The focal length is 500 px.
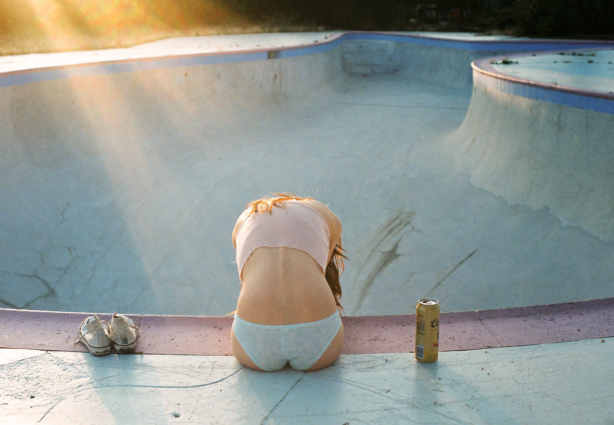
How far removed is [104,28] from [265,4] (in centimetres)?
878

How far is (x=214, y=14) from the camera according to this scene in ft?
68.1

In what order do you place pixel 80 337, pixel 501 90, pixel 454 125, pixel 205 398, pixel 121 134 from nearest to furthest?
pixel 205 398 → pixel 80 337 → pixel 501 90 → pixel 121 134 → pixel 454 125

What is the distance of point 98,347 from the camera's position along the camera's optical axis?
2.63m

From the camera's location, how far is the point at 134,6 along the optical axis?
695 inches

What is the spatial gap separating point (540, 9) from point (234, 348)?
1691 cm

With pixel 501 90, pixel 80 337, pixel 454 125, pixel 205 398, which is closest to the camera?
pixel 205 398

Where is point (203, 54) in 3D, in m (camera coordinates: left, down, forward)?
(2.07, -3.15, 9.88)

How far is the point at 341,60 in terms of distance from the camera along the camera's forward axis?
637 inches

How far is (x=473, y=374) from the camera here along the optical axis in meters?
2.42

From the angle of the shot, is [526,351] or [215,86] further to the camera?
[215,86]

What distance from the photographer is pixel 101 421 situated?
2.13 metres

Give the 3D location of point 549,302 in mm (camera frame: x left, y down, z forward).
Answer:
(-2159, 804, 4402)

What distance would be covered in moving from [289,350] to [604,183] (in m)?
3.71

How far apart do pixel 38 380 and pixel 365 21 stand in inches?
903

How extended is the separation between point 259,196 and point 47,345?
435 centimetres

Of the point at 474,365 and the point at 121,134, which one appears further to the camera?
the point at 121,134

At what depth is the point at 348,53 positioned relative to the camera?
16484mm

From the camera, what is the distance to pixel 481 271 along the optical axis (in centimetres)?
502

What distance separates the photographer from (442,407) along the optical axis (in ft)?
7.13

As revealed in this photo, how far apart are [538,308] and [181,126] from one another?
7338 mm

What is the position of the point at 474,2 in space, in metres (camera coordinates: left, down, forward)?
(-7.32, -9.19, 21.62)
